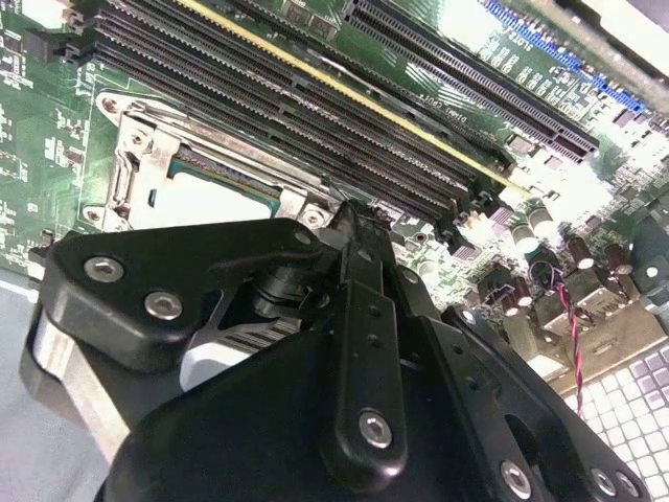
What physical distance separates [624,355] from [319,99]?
0.499 ft

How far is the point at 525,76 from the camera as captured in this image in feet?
0.422

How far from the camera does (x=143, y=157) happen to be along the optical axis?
15.1cm

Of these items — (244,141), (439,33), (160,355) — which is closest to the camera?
(160,355)

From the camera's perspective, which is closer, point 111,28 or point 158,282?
point 158,282

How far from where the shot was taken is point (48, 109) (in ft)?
0.486

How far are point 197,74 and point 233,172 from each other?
1.45 inches

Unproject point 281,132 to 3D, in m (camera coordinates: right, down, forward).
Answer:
(-0.018, -0.041, 0.145)

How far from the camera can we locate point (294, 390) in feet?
0.234

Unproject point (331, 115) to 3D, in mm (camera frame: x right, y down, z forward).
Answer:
(0, -45, 141)

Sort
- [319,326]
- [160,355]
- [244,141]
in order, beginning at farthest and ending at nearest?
[244,141]
[319,326]
[160,355]

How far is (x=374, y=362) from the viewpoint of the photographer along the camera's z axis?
0.249ft

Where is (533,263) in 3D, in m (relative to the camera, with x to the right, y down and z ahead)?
(0.078, 0.005, 0.160)

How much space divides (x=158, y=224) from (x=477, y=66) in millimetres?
133

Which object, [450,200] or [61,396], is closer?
[61,396]

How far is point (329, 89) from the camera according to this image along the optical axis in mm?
134

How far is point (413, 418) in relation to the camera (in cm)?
7.7

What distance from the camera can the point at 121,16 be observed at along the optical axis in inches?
4.81

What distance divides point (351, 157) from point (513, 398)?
0.093 metres

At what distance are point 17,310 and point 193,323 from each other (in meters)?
0.187

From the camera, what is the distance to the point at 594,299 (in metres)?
0.170

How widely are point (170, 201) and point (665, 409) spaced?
0.196m
